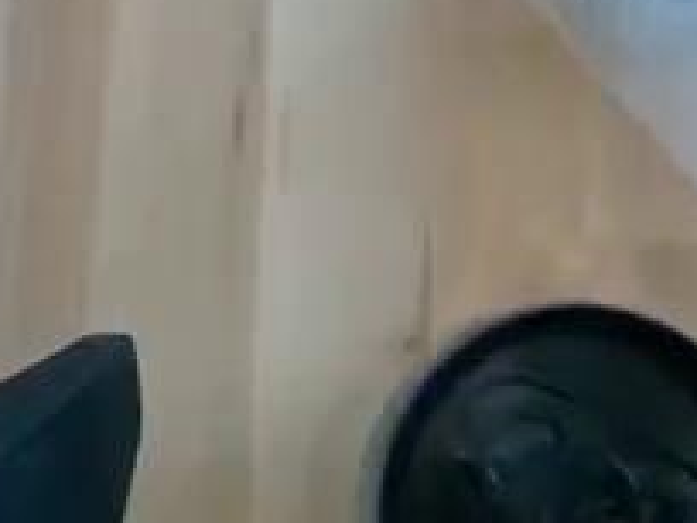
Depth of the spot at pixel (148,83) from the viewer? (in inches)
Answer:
about 12.1 in
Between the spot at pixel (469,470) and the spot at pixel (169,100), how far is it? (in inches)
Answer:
about 7.5 in
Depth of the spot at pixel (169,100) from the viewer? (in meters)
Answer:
about 0.306 m
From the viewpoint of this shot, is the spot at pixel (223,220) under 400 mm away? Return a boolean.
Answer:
true
